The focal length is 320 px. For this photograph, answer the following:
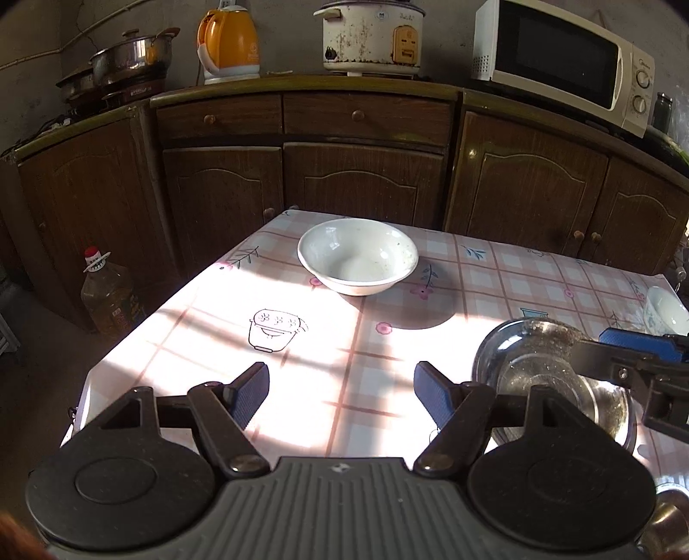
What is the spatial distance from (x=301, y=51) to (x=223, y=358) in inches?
43.70

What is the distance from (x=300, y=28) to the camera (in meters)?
0.852

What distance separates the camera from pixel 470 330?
378mm

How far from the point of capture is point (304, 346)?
35.3cm

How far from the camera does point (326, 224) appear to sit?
0.452 metres

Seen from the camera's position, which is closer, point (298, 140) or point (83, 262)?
point (298, 140)

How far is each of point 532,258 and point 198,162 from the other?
817mm

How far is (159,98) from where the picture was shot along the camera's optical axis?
2.070 feet

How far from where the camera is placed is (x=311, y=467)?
6.0 centimetres

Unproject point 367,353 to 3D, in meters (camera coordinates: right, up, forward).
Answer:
(0.027, -0.065, 0.351)

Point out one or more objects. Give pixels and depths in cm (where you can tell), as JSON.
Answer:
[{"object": "large white bowl", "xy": [358, 254], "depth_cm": 46.1}, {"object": "checked tablecloth", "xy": [301, 344], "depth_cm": 35.4}, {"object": "microwave", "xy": [560, 60], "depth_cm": 45.8}, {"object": "rice cooker", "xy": [370, 34], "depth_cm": 58.7}, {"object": "clear glass bowl", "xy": [542, 366]}, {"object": "orange kettle", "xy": [228, 43], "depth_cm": 62.8}]

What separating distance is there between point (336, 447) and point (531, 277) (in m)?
0.408

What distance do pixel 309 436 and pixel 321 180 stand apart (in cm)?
60.7

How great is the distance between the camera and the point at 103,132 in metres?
0.600

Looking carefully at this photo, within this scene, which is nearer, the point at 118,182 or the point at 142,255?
the point at 118,182

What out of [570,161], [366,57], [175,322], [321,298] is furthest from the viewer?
[366,57]

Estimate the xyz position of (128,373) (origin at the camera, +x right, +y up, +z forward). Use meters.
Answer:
(-0.226, -0.084, 0.276)

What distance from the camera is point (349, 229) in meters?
0.462
